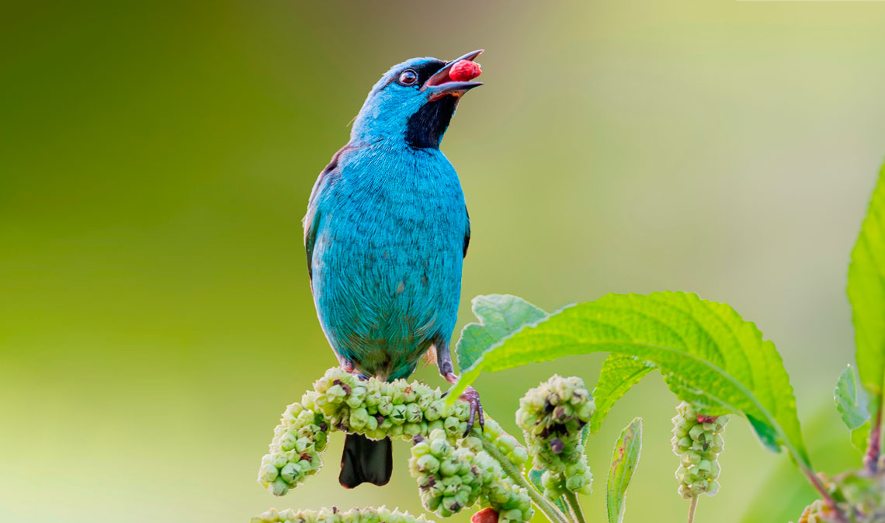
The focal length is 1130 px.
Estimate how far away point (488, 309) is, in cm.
34.1
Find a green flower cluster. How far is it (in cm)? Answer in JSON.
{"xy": [356, 417], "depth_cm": 33.4}
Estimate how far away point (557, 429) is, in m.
0.310
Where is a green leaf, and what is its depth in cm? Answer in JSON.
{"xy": [675, 348], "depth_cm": 28.7}
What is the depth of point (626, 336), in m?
0.284
